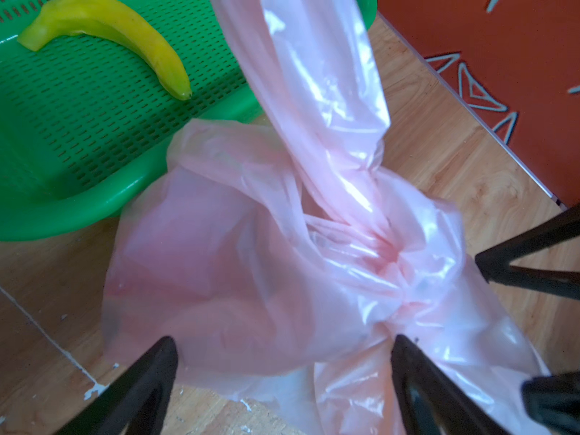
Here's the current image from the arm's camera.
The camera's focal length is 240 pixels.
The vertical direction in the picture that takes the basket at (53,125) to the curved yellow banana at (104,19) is up.
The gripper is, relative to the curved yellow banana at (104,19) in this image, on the right.
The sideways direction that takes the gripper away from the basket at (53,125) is right.
